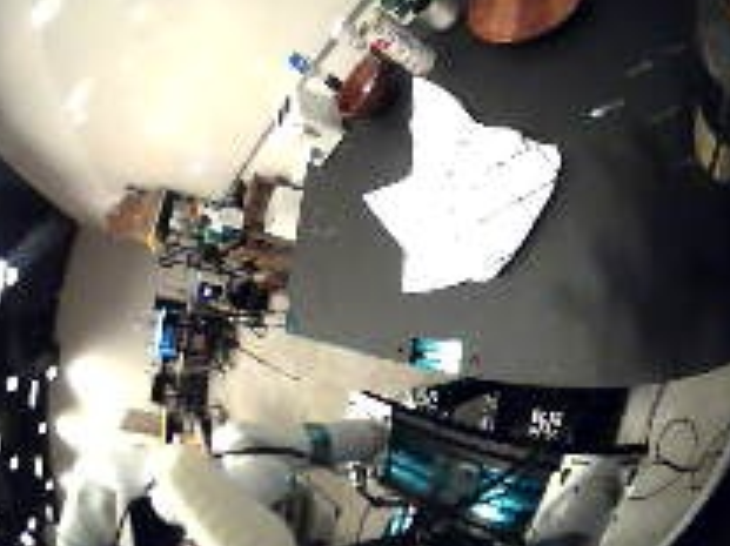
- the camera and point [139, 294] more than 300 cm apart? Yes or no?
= yes
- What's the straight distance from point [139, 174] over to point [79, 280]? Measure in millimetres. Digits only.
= 3980
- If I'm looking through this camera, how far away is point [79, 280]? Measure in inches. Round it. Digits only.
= 129
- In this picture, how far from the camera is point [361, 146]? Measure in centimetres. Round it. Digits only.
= 69
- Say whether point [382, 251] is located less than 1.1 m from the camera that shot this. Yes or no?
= yes
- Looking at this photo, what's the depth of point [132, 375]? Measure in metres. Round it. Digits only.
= 3.68
